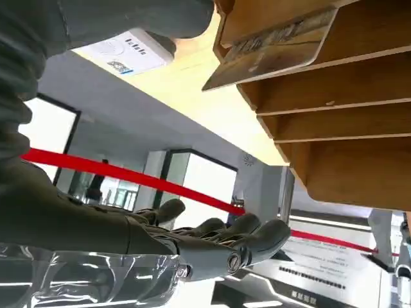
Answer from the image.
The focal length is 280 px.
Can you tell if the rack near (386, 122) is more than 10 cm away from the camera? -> Yep.
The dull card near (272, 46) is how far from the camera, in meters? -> Around 0.126 m.
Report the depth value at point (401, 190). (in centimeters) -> Around 18.1 cm.
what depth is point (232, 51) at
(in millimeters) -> Around 150 mm.
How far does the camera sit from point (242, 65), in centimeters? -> Around 12.9 cm.
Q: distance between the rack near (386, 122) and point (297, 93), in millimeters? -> Around 53 mm.
